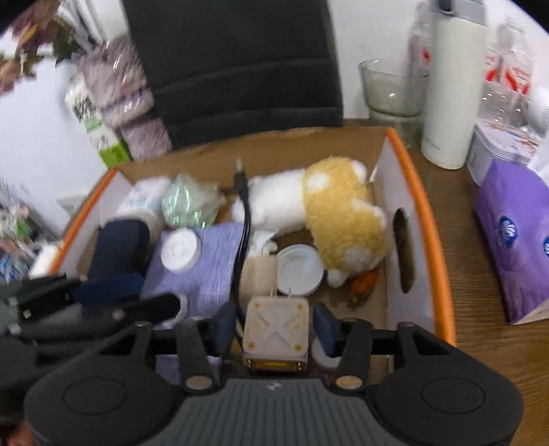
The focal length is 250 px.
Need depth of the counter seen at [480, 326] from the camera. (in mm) 145 mm.
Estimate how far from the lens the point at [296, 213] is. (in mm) 201 mm.
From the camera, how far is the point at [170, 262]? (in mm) 211 mm.
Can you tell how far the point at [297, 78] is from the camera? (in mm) 236 mm.
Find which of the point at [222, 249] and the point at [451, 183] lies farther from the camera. The point at [451, 183].
